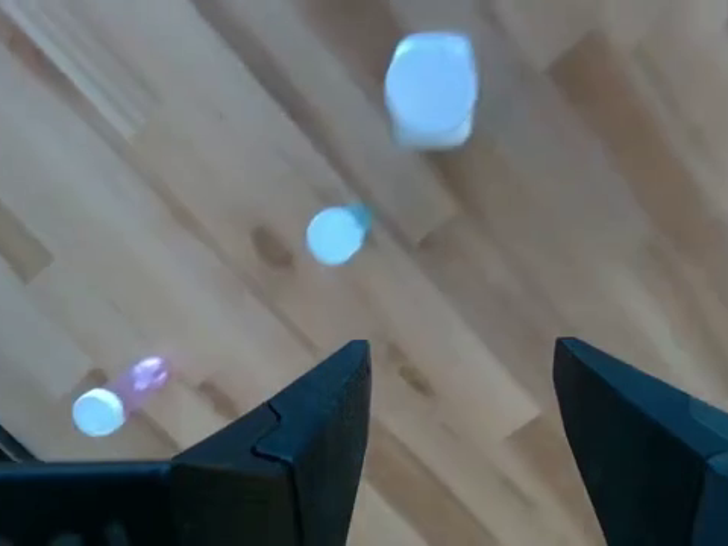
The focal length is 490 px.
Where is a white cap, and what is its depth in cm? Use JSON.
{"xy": [99, 408], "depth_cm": 27.9}
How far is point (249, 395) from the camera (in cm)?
34.2
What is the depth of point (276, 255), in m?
0.316
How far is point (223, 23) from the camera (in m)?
0.281
